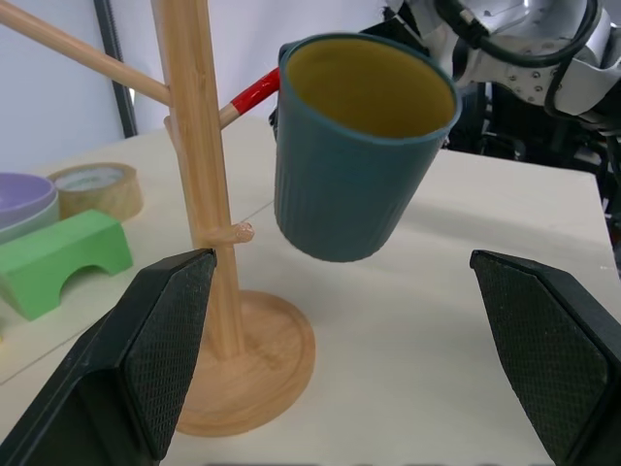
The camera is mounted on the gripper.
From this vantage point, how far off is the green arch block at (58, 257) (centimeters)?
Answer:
The distance from the camera to the green arch block at (58, 257) comes out to 31.3 centimetres.
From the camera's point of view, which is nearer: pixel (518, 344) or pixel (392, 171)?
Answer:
Between pixel (518, 344) and pixel (392, 171), the one closer to the camera is pixel (518, 344).
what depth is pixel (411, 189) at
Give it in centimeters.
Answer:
Pixel (411, 189) is at a depth of 19.9 centimetres.
